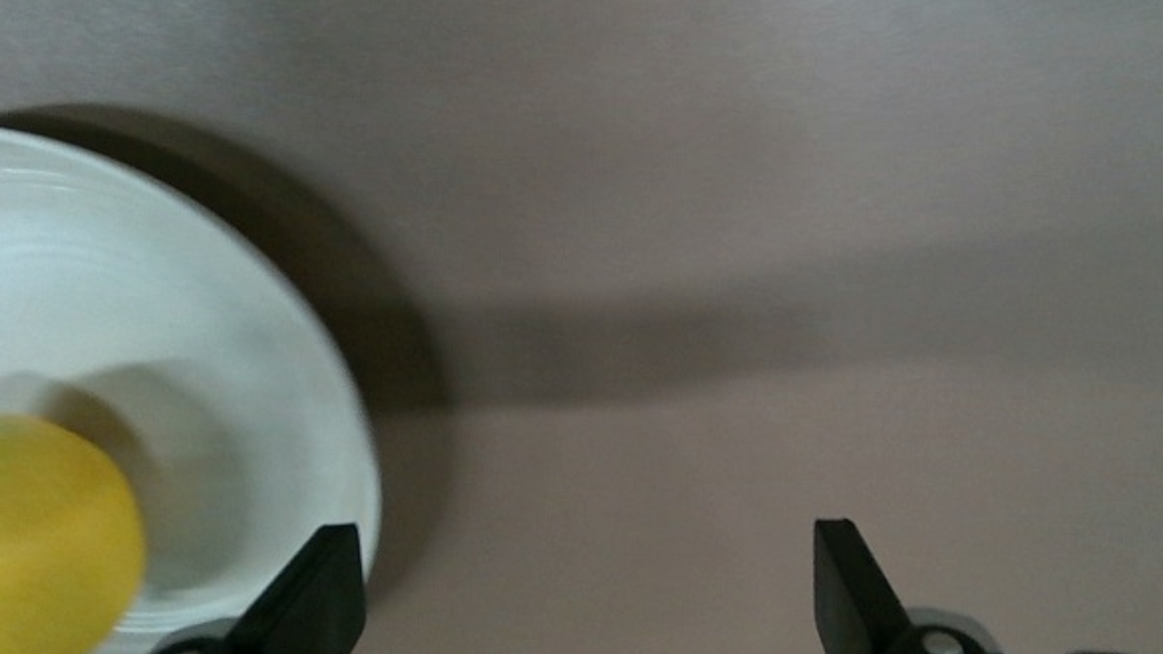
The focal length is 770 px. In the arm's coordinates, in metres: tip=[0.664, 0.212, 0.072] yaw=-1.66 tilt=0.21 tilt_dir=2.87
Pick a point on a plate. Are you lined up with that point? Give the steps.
Plate: pixel (156, 336)
Where the gripper would land: (612, 372)
Gap right in the image ≈ -0.136 m
Gap up in the image ≈ 0.013 m
Image right, in the arm's axes = (cos(yaw), sin(yaw)) = (cos(-1.66), sin(-1.66)) = (-0.089, -0.996)
Image up, in the arm's axes = (-sin(yaw), cos(yaw)) = (0.996, -0.089)
Move = gap right · image right + gap up · image up = -0.136 · (-0.089, -0.996) + 0.013 · (0.996, -0.089) = (0.025, 0.134) m
New position = tip + move = (0.664, 0.212) + (0.025, 0.134) = (0.689, 0.346) m
Length of the move = √(0.025² + 0.134²) = 0.136 m
Lined up (within 0.02 m)? 0.136 ≥ 0.02, so no
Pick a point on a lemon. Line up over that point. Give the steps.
Lemon: pixel (72, 541)
Where the gripper would land: (612, 372)
Gap right in the image ≈ -0.145 m
Gap up in the image ≈ -0.031 m
Image right, in the arm's axes = (cos(yaw), sin(yaw)) = (cos(-1.66), sin(-1.66)) = (-0.089, -0.996)
Image up, in the arm's axes = (-sin(yaw), cos(yaw)) = (0.996, -0.089)
Move = gap right · image right + gap up · image up = -0.145 · (-0.089, -0.996) + (-0.031) · (0.996, -0.089) = (-0.018, 0.147) m
New position = tip + move = (0.664, 0.212) + (-0.018, 0.147) = (0.646, 0.359) m
Length of the move = √((-0.018)² + 0.147²) = 0.148 m
Lined up already (within 0.02 m)? 0.148 ≥ 0.02, so no
